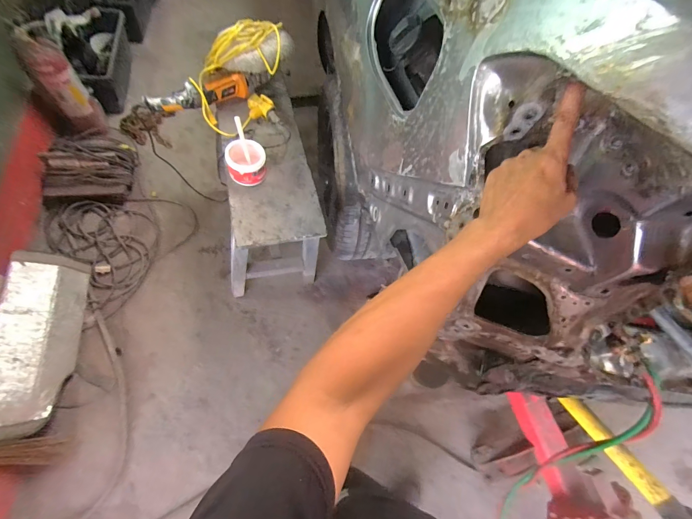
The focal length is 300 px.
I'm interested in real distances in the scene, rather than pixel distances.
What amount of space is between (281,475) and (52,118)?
6.582 feet

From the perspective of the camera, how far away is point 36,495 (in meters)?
0.94

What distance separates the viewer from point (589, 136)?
0.37 metres

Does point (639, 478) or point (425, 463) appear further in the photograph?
point (425, 463)

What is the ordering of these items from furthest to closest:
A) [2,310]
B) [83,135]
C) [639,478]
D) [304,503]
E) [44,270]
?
1. [83,135]
2. [44,270]
3. [2,310]
4. [639,478]
5. [304,503]

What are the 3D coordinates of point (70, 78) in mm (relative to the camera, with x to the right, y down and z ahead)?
(-1298, -853, 1422)

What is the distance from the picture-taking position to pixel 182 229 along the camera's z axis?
1.46 metres

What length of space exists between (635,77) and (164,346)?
143.9cm

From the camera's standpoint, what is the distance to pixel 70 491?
38.33 inches

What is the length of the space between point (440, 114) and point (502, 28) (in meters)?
0.11

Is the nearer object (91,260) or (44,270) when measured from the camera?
(44,270)

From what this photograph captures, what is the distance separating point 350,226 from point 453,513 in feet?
3.71

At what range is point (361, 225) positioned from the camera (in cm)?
106.1

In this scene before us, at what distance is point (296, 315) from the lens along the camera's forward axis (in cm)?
138.0

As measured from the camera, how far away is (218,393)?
1153 mm

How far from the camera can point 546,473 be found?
1127 mm

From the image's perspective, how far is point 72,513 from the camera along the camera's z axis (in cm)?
96.1

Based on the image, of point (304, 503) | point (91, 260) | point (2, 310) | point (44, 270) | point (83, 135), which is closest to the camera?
point (304, 503)

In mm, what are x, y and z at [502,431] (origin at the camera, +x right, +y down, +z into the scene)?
(612, 676, 1183)

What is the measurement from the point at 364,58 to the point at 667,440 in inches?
76.03

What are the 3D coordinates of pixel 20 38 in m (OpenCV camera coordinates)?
(-1.332, -0.903, 1.236)

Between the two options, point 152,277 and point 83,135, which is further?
point 83,135

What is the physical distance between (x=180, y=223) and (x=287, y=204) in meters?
0.86
